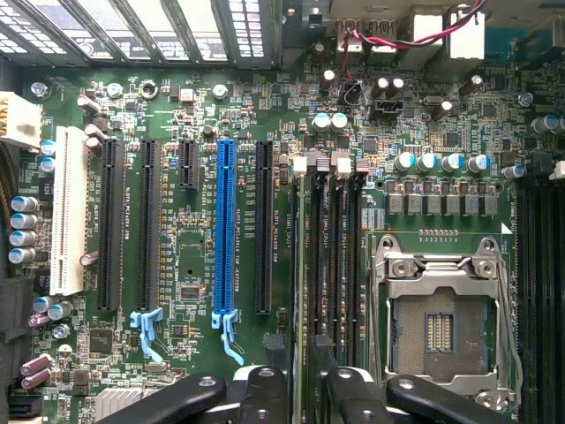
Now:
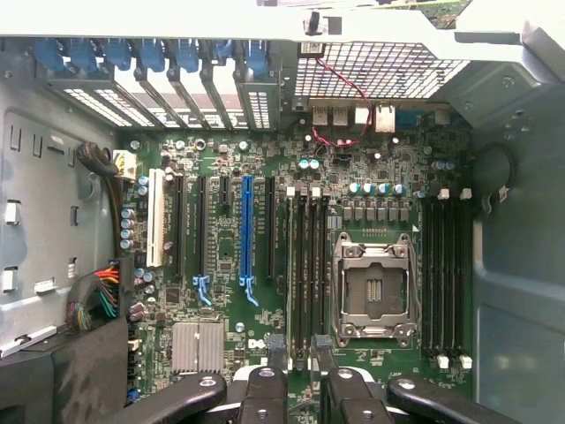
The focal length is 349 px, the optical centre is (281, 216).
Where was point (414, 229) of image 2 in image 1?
[504, 230]
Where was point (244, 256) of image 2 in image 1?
[220, 276]
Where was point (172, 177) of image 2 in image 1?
[98, 141]
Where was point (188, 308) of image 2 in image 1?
[127, 363]
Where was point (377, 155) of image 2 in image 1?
[446, 105]
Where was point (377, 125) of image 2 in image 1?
[452, 48]
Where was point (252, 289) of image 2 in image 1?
[234, 332]
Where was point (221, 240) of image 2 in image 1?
[182, 249]
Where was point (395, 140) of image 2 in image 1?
[476, 79]
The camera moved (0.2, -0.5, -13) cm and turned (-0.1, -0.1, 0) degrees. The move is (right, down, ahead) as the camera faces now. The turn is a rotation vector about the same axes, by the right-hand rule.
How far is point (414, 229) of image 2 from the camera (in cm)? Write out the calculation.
Same point in image 1: (504, 230)
Lens distortion: small
Corrected for the turn = (504, 230) rotated by (0.1, 0.1, 0) degrees = (505, 229)
Disparity in x = 505 - 414 = 91 px
Pixels from centre = 505 - 281 = 224 px
Depth = (focal length × move right - pixels from centre × move ahead) / disparity = (349 × 0.2 - 224 × (-13)) / 91 = (69.8 - (-2912)) / 91 = 2981.8 / 91 = 32.8 cm
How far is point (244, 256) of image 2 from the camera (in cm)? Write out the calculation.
Same point in image 1: (220, 276)
Lens distortion: small
Corrected for the turn = (220, 276) rotated by (0.1, 0.1, 0) degrees = (221, 275)
Disparity in x = 221 - 244 = -23 px
Pixels from centre = 221 - 281 = -60 px
Depth = (focal length × move right - pixels from centre × move ahead) / disparity = (349 × 0.2 - (-60) × (-13)) / (-23) = (69.8 - 780) / (-23) = -710.2 / (-23) = 30.9 cm
